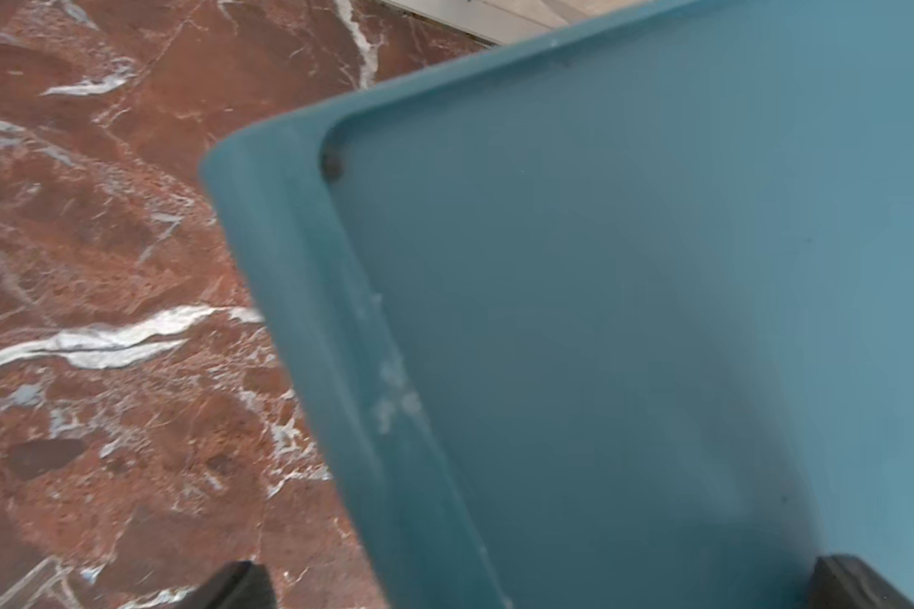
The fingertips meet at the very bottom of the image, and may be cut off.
1. Does the marble seen at (x=30, y=438) lie on the left-hand or right-hand side of the gripper?
Left
2. tcp to the marble seen at (x=30, y=438) along the approach axis, how far
[millimetres]
121 millimeters
